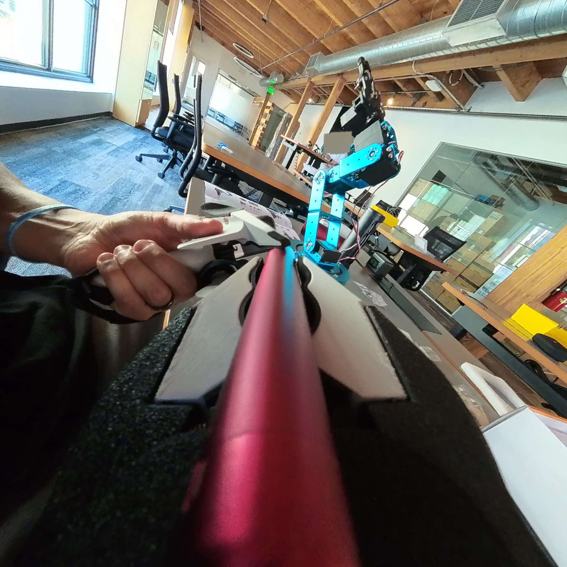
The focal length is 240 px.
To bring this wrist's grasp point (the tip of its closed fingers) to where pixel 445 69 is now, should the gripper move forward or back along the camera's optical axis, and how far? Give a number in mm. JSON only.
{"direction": "forward", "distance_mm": 3383}

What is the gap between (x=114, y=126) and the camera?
3.484 m

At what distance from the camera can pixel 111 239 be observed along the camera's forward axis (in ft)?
0.638

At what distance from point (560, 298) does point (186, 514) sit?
9.725 feet

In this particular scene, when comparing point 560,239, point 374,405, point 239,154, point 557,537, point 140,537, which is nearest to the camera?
point 140,537

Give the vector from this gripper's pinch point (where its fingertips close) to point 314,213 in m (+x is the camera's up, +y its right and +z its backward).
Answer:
(0.096, 0.051, -0.227)

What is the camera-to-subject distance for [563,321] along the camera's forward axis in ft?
9.665

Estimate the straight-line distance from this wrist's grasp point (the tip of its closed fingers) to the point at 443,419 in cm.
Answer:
11.3

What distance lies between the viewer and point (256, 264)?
0.403ft

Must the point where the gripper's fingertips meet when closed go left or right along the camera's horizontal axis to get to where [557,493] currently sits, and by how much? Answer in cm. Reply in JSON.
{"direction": "right", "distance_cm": 29.5}

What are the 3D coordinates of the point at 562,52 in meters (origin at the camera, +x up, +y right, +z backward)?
(2.291, 2.768, -2.359)

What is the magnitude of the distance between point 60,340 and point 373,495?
12.22 inches

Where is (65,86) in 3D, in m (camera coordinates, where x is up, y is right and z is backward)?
(2.140, -2.364, -2.579)

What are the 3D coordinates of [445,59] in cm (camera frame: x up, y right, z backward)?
(322.8, 234.2, -343.3)

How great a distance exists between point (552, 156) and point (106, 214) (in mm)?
5300

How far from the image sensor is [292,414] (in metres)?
0.044

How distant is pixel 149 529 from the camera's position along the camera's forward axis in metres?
0.040

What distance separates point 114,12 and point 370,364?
5.415 metres

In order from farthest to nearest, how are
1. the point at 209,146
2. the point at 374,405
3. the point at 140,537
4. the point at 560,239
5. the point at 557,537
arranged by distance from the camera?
the point at 560,239
the point at 209,146
the point at 557,537
the point at 374,405
the point at 140,537

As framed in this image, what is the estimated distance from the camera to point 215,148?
3.498ft

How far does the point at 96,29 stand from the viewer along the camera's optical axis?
3.240 metres

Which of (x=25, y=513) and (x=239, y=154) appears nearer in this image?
(x=25, y=513)

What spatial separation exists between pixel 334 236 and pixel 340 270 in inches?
2.29

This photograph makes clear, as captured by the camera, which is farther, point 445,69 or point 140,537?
point 445,69

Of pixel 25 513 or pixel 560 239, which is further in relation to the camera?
pixel 560 239

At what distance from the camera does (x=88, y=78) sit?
3450 mm

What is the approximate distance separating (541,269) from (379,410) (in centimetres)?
288.5
